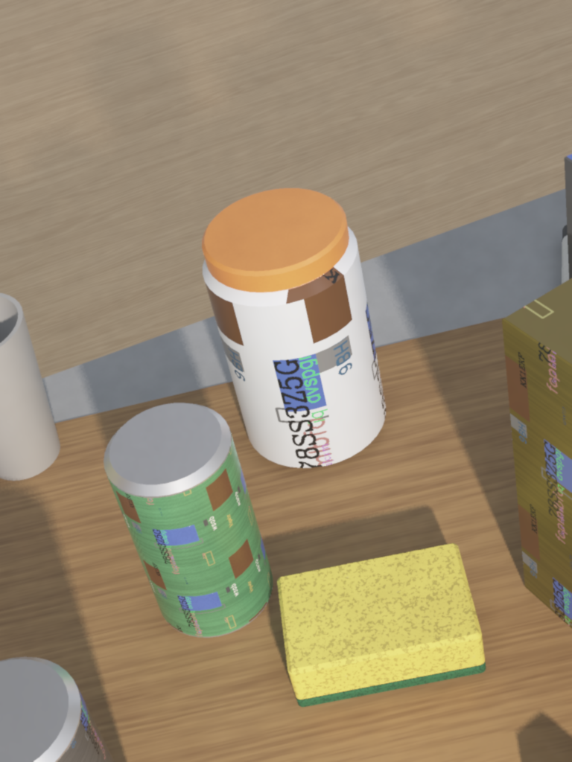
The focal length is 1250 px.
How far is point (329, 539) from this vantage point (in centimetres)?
72.6

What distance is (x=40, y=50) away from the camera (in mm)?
3137

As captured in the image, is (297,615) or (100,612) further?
(100,612)

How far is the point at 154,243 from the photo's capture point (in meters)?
2.401

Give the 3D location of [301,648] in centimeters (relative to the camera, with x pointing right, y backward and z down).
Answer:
(0.8, -63.3, 13.5)

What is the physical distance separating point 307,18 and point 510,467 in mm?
2437

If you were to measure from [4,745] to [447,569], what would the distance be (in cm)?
24.9

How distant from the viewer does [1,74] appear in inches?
121.12

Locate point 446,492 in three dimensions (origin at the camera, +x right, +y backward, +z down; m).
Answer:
(0.094, -0.737, 0.065)

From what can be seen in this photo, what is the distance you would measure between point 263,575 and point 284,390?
0.356 feet

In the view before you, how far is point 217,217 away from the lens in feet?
2.356

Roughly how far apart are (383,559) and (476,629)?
6.8 cm

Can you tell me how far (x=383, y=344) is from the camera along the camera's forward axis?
84.9 centimetres

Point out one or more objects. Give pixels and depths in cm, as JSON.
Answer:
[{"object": "jar", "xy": [295, 326], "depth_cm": 69.0}, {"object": "can", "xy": [191, 518], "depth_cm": 62.2}]

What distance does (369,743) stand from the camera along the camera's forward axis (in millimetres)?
622

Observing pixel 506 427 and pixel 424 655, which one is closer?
pixel 424 655

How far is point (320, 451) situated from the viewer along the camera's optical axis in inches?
29.69

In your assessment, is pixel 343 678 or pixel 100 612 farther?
pixel 100 612
